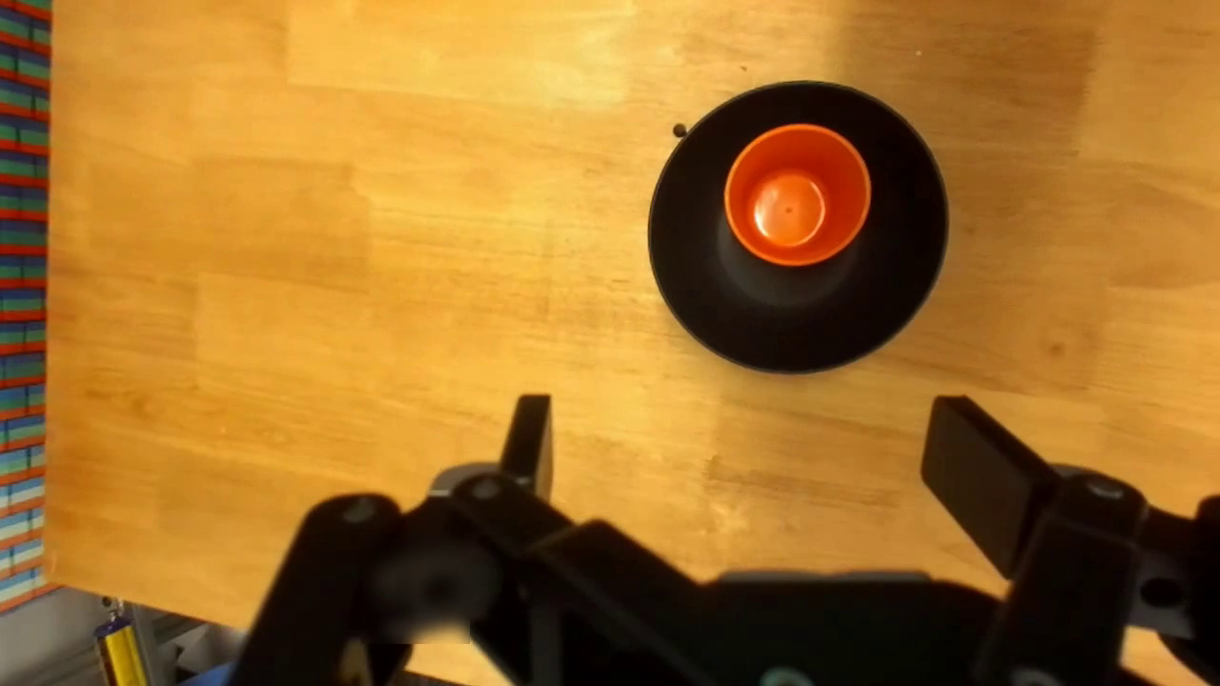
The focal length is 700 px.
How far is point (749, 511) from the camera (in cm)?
50.8
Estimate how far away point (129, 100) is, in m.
0.570
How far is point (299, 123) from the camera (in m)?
0.543
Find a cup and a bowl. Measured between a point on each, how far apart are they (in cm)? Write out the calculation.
Cup: pixel (798, 191), depth: about 46.1 cm
Bowl: pixel (801, 338), depth: about 46.0 cm
Difference across the image: about 9.8 cm
Depth difference = 46.1 - 46.0 = 0.1 cm
Straight-line distance = sqrt(difference across the image^2 + depth difference^2) = sqrt(9.8^2 + 0.1^2) = 9.8 cm
